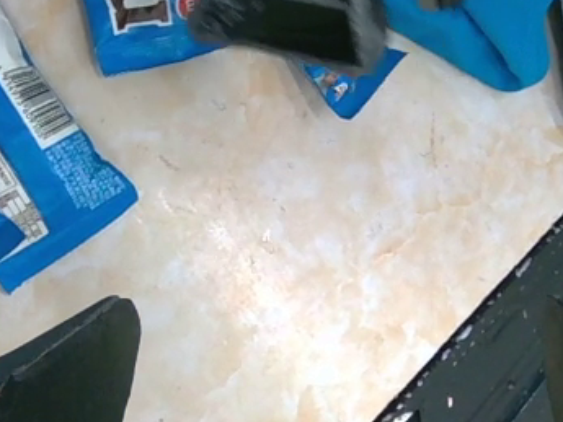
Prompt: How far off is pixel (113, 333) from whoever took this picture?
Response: 13.5 cm

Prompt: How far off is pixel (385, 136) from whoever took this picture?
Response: 38.6 cm

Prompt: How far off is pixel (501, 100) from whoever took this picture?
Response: 43.3 cm

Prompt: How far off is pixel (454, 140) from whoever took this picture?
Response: 41.0 cm

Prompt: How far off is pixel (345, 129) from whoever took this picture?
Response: 37.3 cm

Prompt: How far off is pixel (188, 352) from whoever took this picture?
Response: 32.0 cm

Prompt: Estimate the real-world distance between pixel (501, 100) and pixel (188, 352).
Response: 25.0 cm

